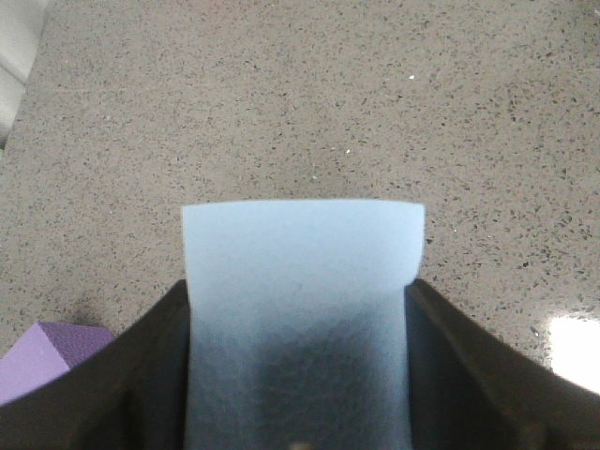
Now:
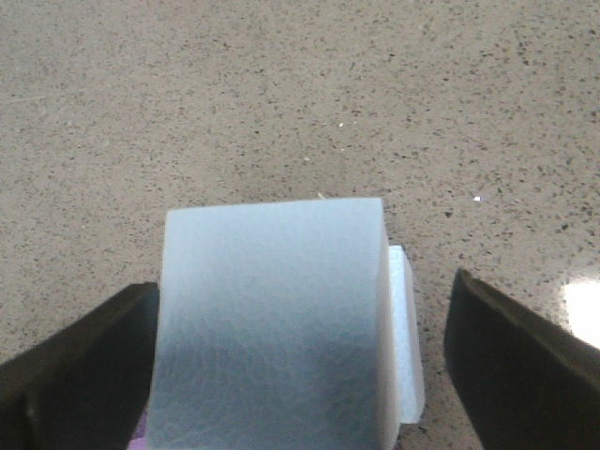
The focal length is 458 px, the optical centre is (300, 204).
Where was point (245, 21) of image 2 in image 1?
[275, 48]
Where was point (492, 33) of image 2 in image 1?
[489, 89]
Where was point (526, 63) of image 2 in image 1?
[513, 119]
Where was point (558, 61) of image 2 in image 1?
[541, 121]
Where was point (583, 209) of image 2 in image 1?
[543, 251]
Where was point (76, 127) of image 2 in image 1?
[113, 122]
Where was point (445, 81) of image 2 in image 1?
[442, 125]
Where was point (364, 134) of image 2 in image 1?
[366, 162]
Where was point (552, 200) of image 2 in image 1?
[518, 240]
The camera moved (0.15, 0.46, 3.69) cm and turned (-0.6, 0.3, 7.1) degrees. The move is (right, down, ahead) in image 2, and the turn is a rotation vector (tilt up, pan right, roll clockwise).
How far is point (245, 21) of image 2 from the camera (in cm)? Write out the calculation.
In image 1: (275, 48)
Lens distortion: small
With the camera's turn undone = (275, 48) rotated by (0.6, -0.3, -7.1) degrees = (253, 47)
Parallax in y = 47 - 21 = 26 px
Pixels from centre = 47 - 204 = -157 px
Depth = (focal length · move down - pixels from centre · move ahead) / parallax = (458 · 0.46 - (-157) · 3.69) / 26 = (210.68 - (-579.33)) / 26 = 790.01 / 26 = 30.4 cm
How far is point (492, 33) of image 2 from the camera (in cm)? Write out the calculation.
In image 1: (489, 89)
Lens distortion: small
With the camera's turn undone = (489, 89) rotated by (0.6, -0.3, -7.1) degrees = (471, 62)
Parallax in y = 62 - 33 = 29 px
Pixels from centre = 62 - 204 = -142 px
Depth = (focal length · move down - pixels from centre · move ahead) / parallax = (458 · 0.46 - (-142) · 3.69) / 29 = (210.68 - (-523.98)) / 29 = 734.66 / 29 = 25.3 cm
